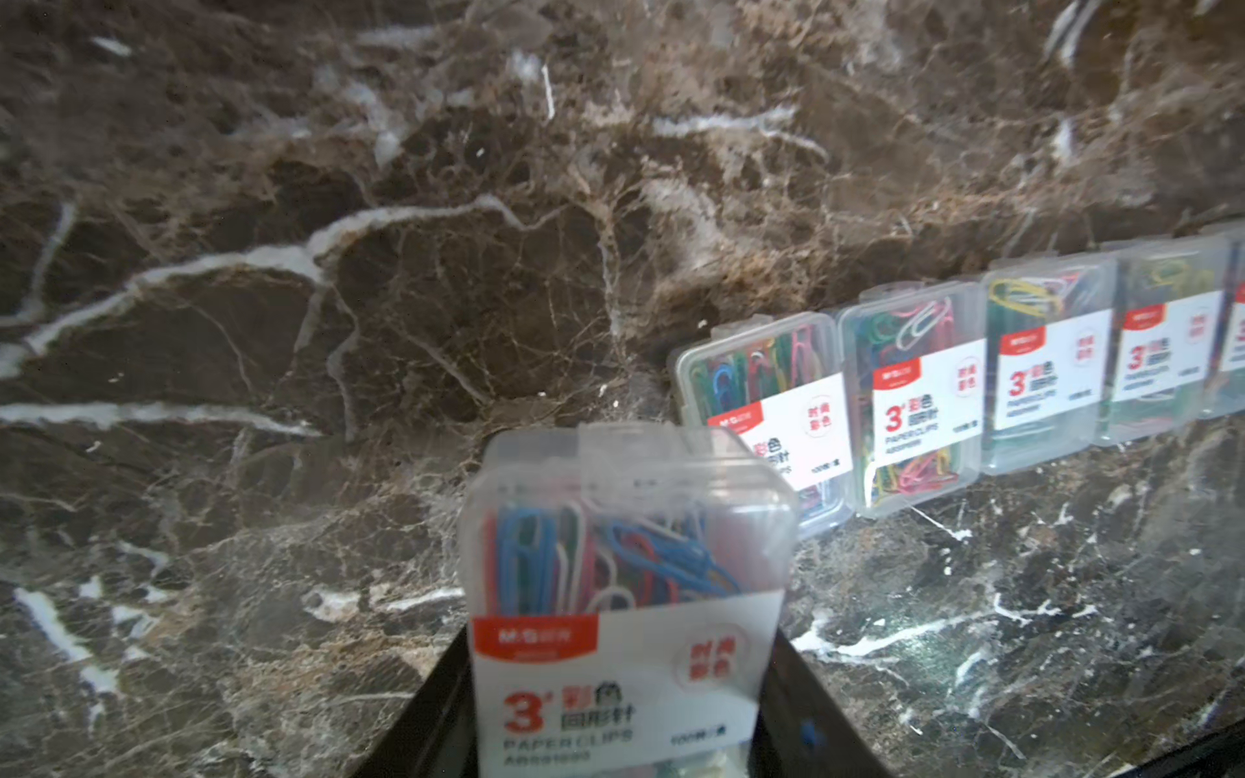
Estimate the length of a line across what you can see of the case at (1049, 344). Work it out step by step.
True size: about 7.0 cm
Edge pixels: (1049, 256), (1049, 459)
Size in pixels = 459 - 256 = 203 px
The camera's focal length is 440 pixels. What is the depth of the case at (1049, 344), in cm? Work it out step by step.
Depth = focal length * true size / size in pixels = 440 * 7.0 / 203 = 15.2 cm
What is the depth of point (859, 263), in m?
0.16
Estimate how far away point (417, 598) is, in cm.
14.9
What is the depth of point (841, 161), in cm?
14.8
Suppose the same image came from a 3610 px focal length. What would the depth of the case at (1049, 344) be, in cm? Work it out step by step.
Depth = focal length * true size / size in pixels = 3610 * 7.0 / 203 = 124.5 cm
